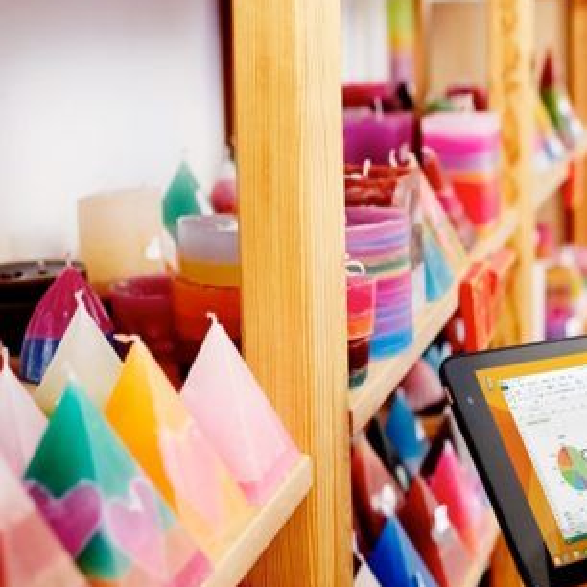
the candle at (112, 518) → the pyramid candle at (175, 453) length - 9.6 centimetres
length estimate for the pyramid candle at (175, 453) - 12.2 centimetres
